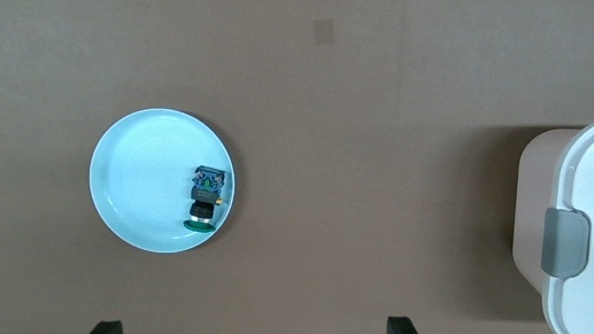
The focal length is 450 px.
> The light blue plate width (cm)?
18.1 cm
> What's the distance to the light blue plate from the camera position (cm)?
56.8 cm
